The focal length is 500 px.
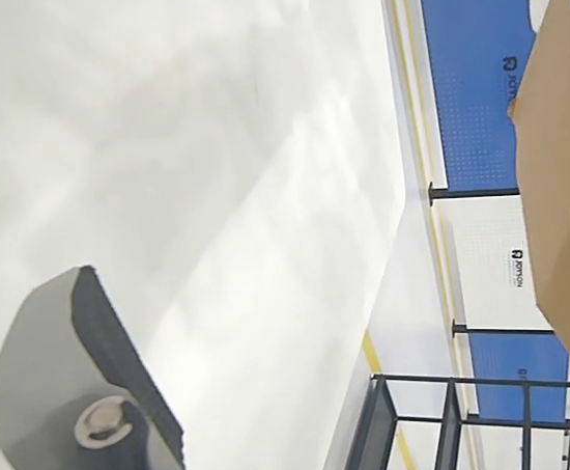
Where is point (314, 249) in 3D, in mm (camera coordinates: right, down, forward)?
(25, 12, 422)

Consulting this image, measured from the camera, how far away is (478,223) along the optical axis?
11.458 ft

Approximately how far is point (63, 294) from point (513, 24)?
3162mm

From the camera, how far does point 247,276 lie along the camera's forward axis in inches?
12.71

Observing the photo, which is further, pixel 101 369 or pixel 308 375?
pixel 308 375

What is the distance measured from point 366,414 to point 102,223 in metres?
2.29

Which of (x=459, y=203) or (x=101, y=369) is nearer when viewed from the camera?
(x=101, y=369)

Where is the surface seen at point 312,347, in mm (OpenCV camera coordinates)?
(22, 94, 417)

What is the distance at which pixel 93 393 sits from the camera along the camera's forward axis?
87 millimetres

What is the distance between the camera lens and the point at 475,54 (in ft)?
9.48

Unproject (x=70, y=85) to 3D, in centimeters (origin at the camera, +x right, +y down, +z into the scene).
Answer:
(-7.8, -5.5, 20.8)

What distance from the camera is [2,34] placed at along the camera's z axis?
184 millimetres

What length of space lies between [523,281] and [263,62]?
3701 mm

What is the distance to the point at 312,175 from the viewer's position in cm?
41.9

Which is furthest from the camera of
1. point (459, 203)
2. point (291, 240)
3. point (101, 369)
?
point (459, 203)

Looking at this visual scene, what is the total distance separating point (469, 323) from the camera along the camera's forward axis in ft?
12.73

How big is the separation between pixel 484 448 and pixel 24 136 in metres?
4.35

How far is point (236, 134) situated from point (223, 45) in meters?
0.05

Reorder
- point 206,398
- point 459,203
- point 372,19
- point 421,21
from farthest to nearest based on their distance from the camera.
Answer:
point 459,203
point 421,21
point 372,19
point 206,398

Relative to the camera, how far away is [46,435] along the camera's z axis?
0.270ft

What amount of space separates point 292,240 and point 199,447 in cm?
16.5

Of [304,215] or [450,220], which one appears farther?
[450,220]

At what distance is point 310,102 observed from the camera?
0.41 m
